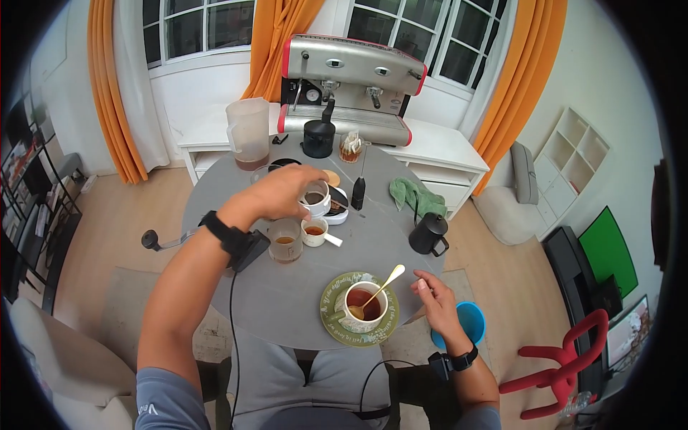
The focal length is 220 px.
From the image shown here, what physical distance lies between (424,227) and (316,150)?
0.433 meters

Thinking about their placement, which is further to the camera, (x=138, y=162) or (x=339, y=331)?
(x=138, y=162)

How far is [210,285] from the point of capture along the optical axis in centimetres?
25.0

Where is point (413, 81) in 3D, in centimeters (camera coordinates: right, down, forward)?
(35.6, -58.0, 78.0)

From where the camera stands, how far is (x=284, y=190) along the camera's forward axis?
307 mm

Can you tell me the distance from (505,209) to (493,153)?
0.475m

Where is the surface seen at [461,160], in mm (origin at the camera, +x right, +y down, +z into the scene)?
(786, -334, 1147)

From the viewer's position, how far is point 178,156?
4.572 ft

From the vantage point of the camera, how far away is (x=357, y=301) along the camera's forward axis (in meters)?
0.411

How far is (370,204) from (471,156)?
3.359 feet

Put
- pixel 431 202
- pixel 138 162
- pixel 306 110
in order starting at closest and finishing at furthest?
pixel 431 202
pixel 306 110
pixel 138 162

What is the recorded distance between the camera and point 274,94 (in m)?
1.158

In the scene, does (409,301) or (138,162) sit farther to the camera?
(138,162)

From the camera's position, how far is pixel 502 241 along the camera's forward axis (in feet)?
4.780

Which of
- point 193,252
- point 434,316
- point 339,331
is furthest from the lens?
point 339,331

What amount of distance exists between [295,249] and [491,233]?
5.698 feet

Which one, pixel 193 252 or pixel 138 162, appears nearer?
pixel 193 252

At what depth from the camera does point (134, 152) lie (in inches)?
45.06

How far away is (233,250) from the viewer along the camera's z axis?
25.8 cm

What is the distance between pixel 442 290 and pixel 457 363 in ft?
0.524

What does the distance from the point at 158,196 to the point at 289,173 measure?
1.559 metres

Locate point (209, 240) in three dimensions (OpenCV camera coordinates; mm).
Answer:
(-155, 32, 248)

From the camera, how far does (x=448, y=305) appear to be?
33.7 centimetres
